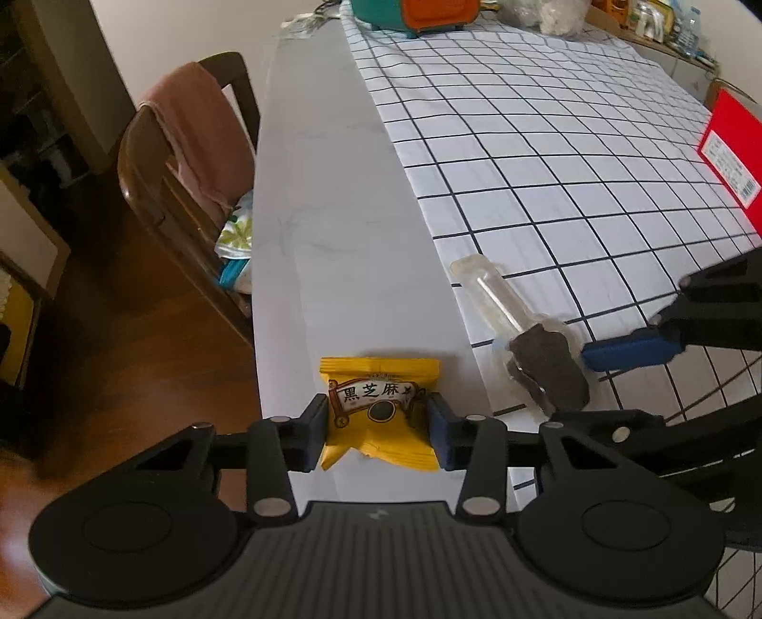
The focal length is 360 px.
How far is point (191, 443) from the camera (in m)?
0.081
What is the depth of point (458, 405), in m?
0.171
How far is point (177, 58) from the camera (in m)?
0.658
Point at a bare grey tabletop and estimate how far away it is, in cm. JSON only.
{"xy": [333, 214], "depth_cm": 24.3}
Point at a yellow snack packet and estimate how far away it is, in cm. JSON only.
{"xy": [379, 413], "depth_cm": 14.0}
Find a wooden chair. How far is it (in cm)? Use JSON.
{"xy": [181, 193], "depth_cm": 45.8}
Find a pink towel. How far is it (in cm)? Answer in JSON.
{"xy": [199, 137], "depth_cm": 45.5}
